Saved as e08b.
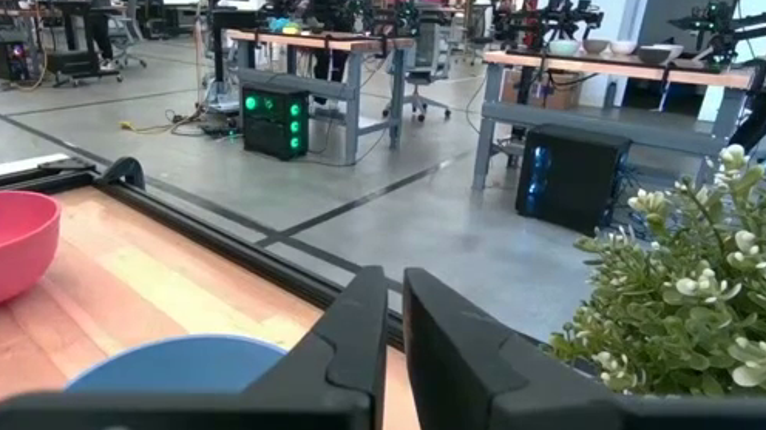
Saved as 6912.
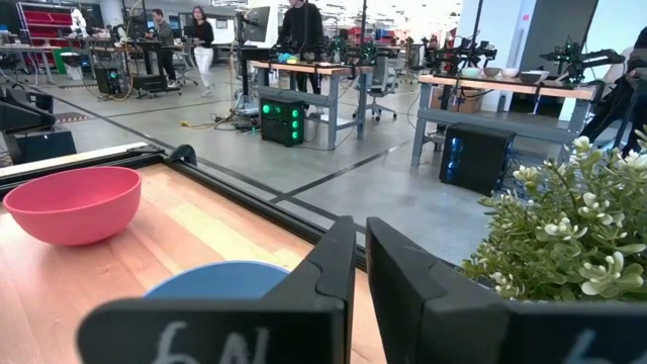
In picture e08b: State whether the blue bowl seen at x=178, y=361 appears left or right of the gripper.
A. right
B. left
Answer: B
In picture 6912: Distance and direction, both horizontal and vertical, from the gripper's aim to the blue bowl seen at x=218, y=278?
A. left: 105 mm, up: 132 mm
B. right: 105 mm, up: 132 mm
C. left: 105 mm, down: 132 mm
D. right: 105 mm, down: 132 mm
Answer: C
